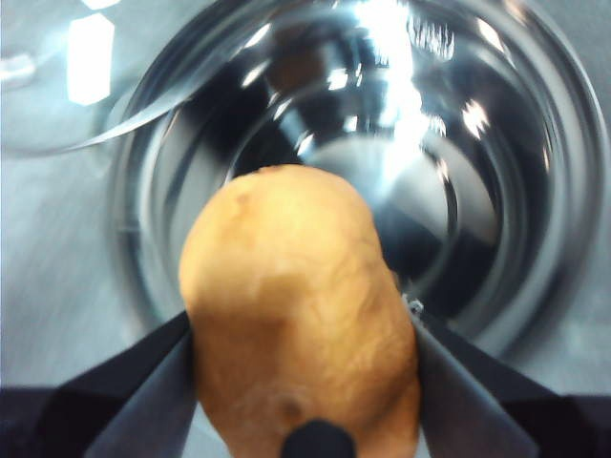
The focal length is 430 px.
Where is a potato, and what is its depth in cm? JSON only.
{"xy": [304, 338], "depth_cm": 8.8}
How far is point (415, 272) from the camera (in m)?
0.279
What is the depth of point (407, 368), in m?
0.104
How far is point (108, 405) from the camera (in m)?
0.072
